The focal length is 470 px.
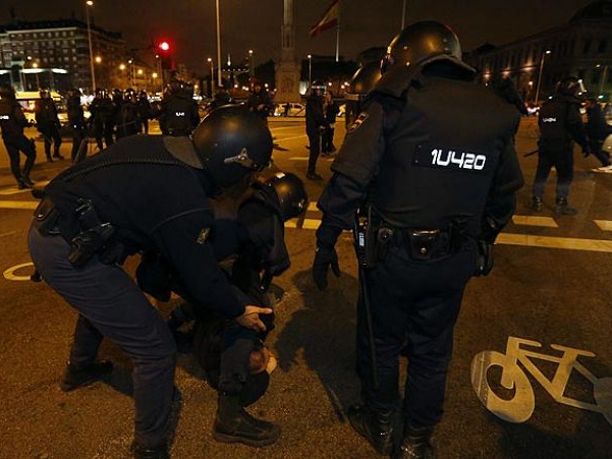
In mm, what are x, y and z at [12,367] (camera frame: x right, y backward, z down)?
(-1970, -3054, 929)

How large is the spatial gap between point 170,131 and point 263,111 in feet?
6.84

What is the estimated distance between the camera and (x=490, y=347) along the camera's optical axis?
3.46 metres

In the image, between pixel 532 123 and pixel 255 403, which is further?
pixel 532 123

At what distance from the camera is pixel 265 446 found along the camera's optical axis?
2.46 meters

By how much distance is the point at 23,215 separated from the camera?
23.0ft

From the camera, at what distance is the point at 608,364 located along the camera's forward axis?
3264 mm

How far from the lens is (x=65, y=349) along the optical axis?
10.8ft

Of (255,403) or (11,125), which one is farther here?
(11,125)

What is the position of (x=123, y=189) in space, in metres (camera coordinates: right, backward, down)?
(-0.76, -1.92, -0.17)

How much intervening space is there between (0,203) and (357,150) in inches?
316

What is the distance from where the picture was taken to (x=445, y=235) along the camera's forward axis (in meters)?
2.19

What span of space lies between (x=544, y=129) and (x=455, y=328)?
4.65 m

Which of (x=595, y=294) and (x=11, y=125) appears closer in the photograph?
(x=595, y=294)

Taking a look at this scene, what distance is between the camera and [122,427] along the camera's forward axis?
8.35 feet

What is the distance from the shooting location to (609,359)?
3323 millimetres

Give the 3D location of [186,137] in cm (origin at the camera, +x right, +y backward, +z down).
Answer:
(-56, -217, -43)

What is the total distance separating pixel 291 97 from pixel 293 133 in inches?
804

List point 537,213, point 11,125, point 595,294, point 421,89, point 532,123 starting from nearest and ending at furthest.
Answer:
point 421,89 → point 595,294 → point 537,213 → point 11,125 → point 532,123

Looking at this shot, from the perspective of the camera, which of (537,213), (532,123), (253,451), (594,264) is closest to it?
(253,451)

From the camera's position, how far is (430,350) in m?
2.33

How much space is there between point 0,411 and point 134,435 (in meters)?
0.99

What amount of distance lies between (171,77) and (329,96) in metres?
4.32
